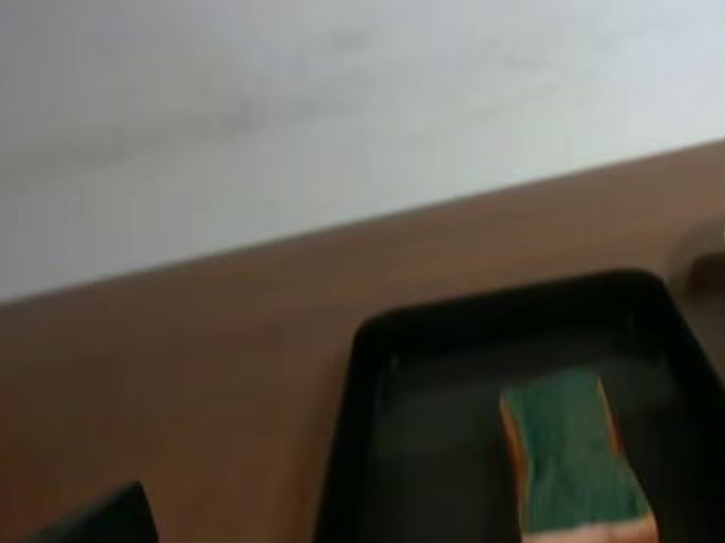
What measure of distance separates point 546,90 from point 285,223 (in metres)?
0.296

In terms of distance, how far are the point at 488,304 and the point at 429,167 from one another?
27.3cm

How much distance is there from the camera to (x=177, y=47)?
58.8cm

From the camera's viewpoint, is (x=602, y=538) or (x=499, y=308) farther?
(x=499, y=308)

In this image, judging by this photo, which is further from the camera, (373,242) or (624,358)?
(373,242)

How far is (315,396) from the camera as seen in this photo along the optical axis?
407 mm

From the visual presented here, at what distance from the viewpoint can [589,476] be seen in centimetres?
24.9

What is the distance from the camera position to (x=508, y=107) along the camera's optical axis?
1.917 ft

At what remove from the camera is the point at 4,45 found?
60.1 cm

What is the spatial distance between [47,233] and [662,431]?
2.057 feet

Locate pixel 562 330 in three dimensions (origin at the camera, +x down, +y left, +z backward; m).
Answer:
(0.038, -0.128, -0.375)

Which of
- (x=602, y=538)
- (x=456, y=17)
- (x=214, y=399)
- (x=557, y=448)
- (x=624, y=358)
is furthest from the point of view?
(x=456, y=17)

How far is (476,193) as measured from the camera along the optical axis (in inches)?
24.65

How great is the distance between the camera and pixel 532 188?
1.975ft

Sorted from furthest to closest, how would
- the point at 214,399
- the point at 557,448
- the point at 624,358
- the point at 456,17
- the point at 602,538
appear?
the point at 456,17, the point at 214,399, the point at 624,358, the point at 557,448, the point at 602,538

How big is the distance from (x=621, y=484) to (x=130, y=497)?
0.211 metres

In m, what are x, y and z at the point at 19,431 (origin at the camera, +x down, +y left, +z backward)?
(0.117, 0.245, -0.476)

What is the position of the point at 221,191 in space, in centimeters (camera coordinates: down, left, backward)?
(-8.0, 13.9, -64.7)

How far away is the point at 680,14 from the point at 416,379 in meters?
0.429

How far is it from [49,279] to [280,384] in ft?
1.299

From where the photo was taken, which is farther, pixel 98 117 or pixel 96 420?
pixel 98 117

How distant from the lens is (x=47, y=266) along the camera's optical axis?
699 mm

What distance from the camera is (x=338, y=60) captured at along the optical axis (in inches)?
22.82
